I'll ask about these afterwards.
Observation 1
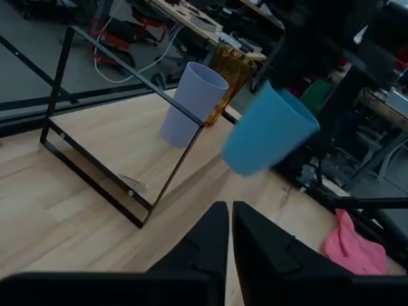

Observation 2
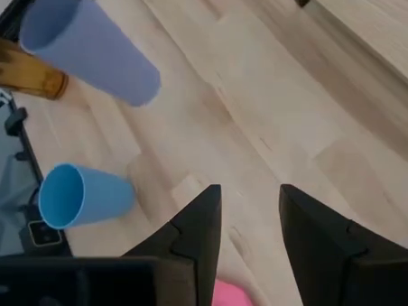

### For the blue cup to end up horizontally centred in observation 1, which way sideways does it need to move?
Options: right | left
left

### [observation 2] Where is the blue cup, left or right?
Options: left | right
left

